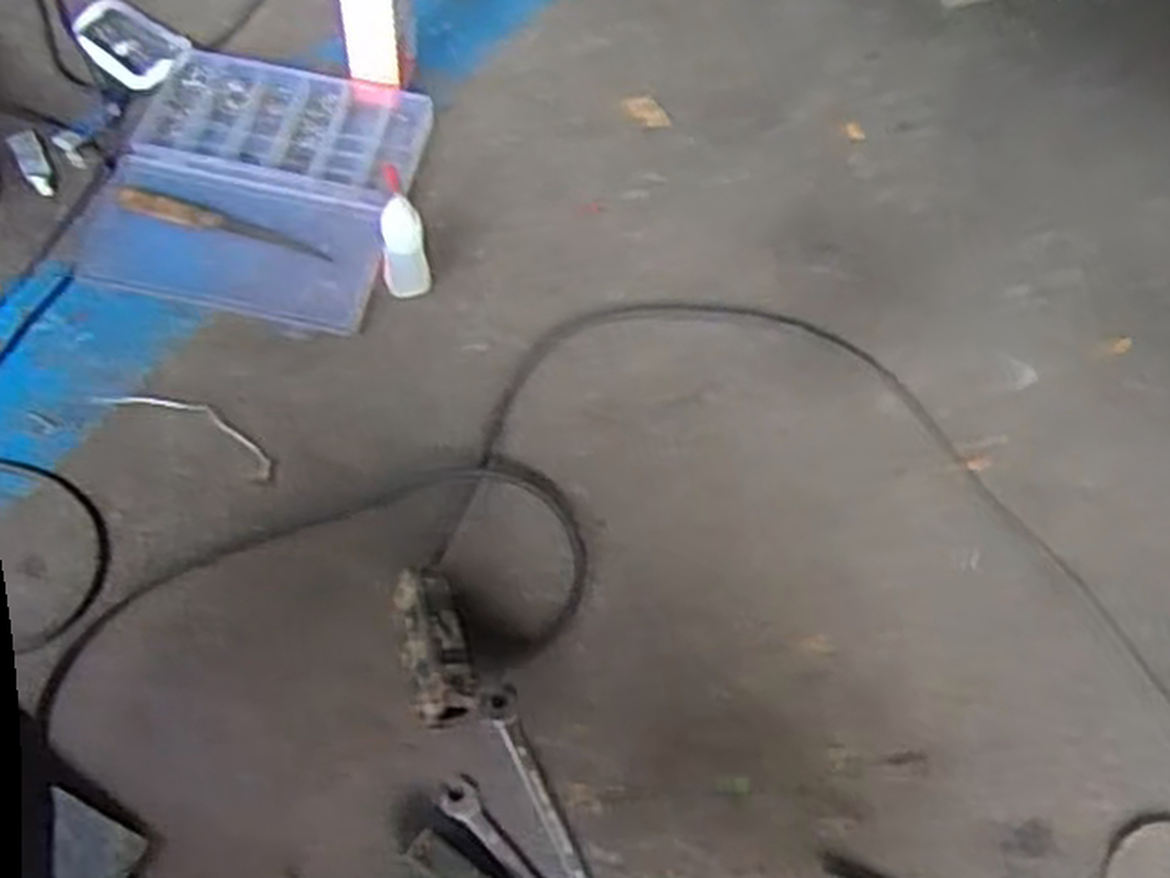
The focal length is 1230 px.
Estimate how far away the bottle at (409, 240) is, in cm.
86.0
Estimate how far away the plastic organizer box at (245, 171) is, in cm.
90.6
